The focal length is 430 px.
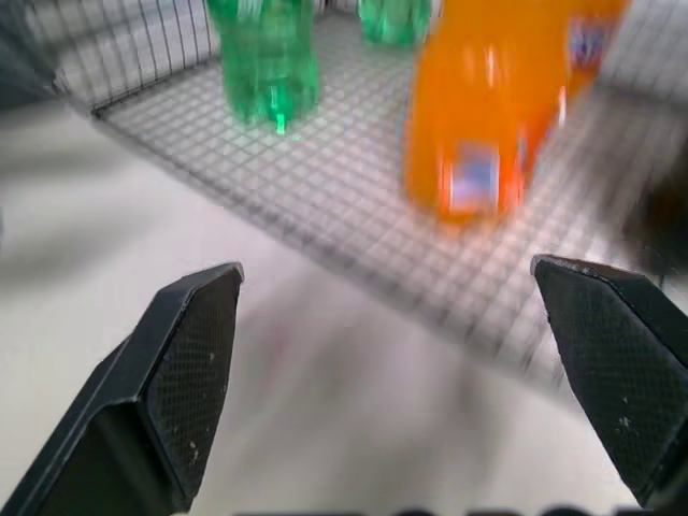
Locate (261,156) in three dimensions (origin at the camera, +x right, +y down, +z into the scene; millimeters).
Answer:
(-45, -60, 252)

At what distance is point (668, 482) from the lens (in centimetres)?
6.2

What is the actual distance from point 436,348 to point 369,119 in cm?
17.1

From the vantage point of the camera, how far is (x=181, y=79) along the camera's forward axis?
31.3 centimetres

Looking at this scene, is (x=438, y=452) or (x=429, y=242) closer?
(x=438, y=452)

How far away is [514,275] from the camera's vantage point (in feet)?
0.617

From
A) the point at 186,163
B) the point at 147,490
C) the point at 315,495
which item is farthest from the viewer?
the point at 186,163

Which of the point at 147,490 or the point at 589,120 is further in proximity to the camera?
the point at 589,120

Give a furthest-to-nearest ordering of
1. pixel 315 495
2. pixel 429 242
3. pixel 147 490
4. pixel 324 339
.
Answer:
1. pixel 429 242
2. pixel 324 339
3. pixel 315 495
4. pixel 147 490

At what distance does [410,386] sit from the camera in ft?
0.508

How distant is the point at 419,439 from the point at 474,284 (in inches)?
2.87

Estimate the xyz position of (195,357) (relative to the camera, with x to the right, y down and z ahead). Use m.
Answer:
(-0.025, 0.017, 0.072)

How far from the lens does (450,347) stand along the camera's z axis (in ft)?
0.542

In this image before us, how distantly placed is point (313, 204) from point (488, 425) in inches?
5.20

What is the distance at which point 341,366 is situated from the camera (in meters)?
0.160

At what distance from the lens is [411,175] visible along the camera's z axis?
20.3 centimetres

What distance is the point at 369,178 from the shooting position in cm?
23.7

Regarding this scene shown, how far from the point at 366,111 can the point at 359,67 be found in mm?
67

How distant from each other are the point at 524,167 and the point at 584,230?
53 millimetres

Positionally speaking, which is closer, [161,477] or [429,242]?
[161,477]

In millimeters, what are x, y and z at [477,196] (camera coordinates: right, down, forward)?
(62, -27, 187)

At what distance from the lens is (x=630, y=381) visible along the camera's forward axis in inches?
2.69
